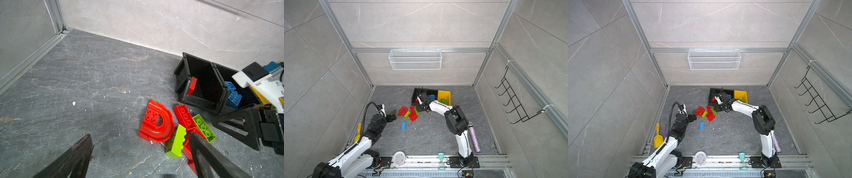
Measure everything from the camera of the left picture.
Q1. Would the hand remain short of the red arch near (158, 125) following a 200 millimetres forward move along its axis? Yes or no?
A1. No

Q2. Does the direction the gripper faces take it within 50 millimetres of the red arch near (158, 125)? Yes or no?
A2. No

